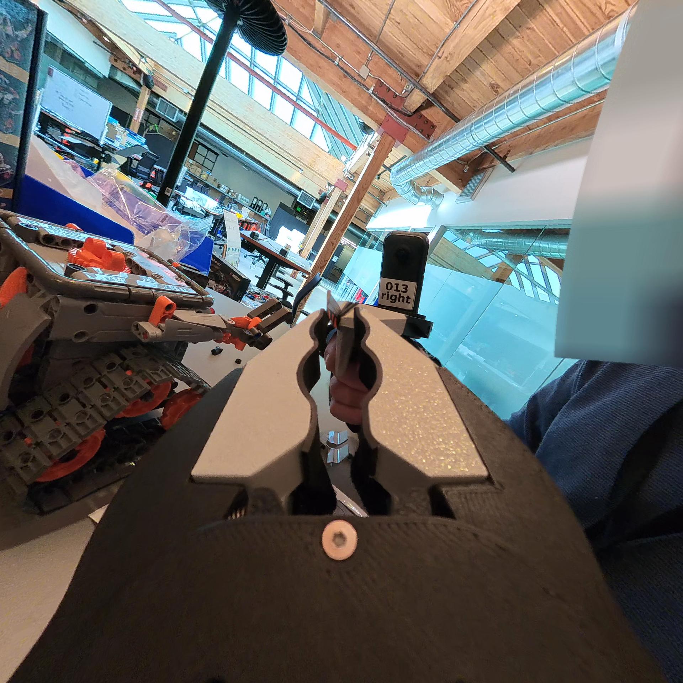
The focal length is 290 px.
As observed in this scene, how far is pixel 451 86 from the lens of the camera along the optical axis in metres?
3.161

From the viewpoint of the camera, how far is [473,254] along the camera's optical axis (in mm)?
3386

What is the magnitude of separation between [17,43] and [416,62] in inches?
164.21

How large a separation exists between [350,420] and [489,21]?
9.991 ft

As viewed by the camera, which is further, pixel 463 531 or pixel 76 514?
pixel 76 514

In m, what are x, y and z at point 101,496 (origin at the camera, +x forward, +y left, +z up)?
(0.169, 0.142, -0.091)

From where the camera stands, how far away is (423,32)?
2.717 meters

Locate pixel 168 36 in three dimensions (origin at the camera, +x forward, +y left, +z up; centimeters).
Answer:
(499.1, 300.8, 531.9)

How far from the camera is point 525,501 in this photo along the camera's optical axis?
0.058m

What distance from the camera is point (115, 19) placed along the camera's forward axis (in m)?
4.631

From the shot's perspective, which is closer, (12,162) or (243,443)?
(243,443)

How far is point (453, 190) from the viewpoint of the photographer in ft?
13.195

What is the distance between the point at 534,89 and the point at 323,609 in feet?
7.990

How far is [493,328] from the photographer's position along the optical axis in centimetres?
272.2

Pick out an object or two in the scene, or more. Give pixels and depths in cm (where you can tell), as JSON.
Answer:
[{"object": "thin sheet", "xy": [334, 306]}, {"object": "grey-and-orange brick model", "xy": [92, 332], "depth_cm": 14.8}]

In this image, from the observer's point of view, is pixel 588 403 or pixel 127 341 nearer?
pixel 127 341

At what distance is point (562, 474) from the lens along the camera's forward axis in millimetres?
269

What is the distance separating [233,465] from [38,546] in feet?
0.512
